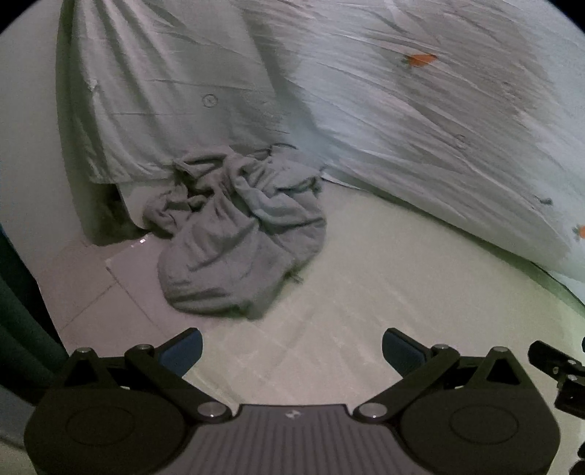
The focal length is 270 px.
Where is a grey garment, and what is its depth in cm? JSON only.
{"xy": [246, 220], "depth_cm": 40.8}
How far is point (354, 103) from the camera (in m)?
0.474
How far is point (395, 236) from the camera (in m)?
0.443
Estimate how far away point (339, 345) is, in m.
0.301
